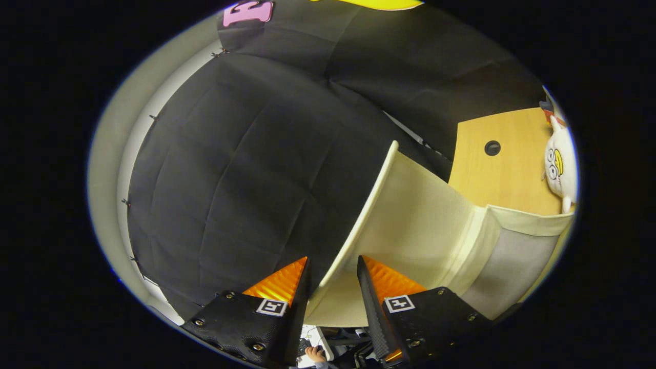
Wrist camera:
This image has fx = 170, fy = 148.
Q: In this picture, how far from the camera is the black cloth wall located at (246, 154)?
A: approximately 23.9 in
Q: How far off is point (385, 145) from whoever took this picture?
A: approximately 29.5 in
